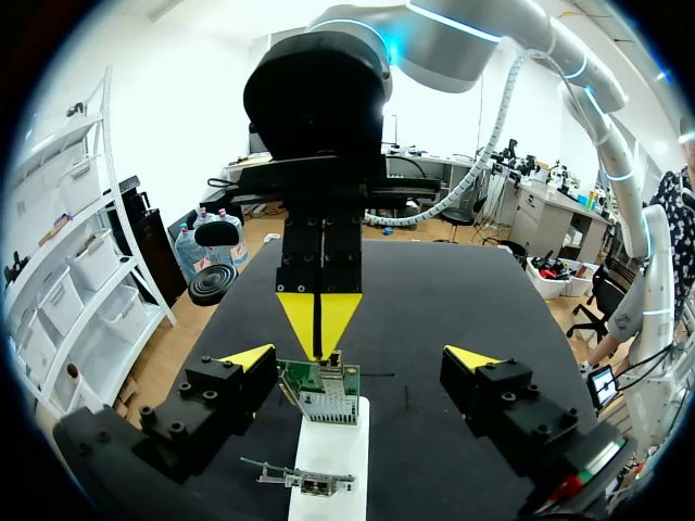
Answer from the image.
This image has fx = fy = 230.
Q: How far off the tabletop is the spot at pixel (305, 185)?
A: 25 centimeters
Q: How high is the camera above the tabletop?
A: 29 centimeters
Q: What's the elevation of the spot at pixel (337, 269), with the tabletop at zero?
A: 21 centimeters
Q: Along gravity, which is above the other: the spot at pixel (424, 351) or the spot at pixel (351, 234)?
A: the spot at pixel (351, 234)
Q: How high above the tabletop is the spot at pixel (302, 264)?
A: 21 centimeters
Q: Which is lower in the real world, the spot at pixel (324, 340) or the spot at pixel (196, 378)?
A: the spot at pixel (324, 340)
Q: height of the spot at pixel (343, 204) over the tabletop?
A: 24 centimeters
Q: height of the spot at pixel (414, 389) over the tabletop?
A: 0 centimeters
